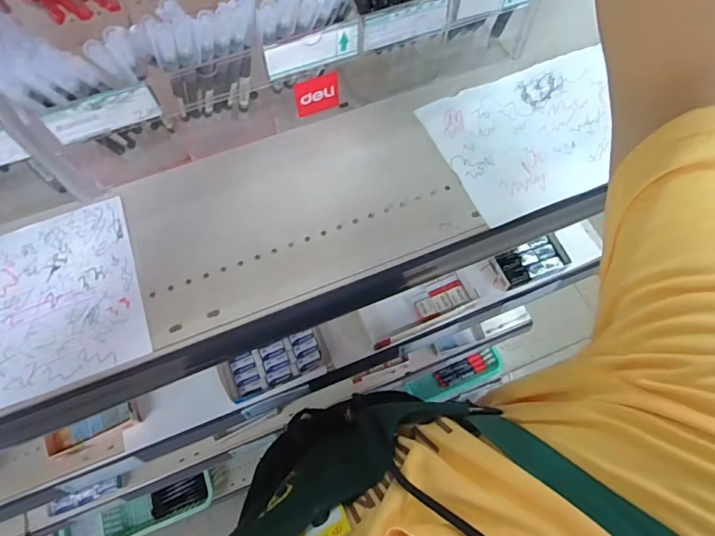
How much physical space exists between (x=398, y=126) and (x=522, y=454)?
297 millimetres

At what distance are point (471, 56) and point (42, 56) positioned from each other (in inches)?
14.71

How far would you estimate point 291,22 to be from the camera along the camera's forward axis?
13.33 inches

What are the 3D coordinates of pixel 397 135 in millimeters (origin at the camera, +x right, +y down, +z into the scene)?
(37, -122, 425)

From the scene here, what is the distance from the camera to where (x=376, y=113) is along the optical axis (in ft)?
1.42

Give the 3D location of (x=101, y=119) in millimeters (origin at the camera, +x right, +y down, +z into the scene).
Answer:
(-192, -111, 344)

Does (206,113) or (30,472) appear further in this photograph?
(30,472)

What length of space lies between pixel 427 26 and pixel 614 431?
0.33 meters

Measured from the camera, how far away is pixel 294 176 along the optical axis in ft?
1.32

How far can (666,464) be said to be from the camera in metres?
0.20

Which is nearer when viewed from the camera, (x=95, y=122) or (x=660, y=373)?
(x=660, y=373)

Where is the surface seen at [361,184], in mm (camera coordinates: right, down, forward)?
(4, -73, 403)

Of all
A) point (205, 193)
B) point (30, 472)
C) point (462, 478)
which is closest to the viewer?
point (462, 478)

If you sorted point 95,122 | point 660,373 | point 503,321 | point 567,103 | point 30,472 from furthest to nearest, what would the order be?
1. point 503,321
2. point 30,472
3. point 567,103
4. point 95,122
5. point 660,373

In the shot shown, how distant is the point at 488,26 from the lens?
45.2 centimetres

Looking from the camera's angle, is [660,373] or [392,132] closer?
[660,373]

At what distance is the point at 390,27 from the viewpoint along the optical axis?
1.214 ft

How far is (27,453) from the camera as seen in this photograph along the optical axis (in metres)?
0.62

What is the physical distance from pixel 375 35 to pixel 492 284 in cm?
41.9

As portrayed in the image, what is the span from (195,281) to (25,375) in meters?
0.14

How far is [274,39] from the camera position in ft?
1.13

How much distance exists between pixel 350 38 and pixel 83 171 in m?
0.25

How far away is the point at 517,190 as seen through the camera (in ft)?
1.28
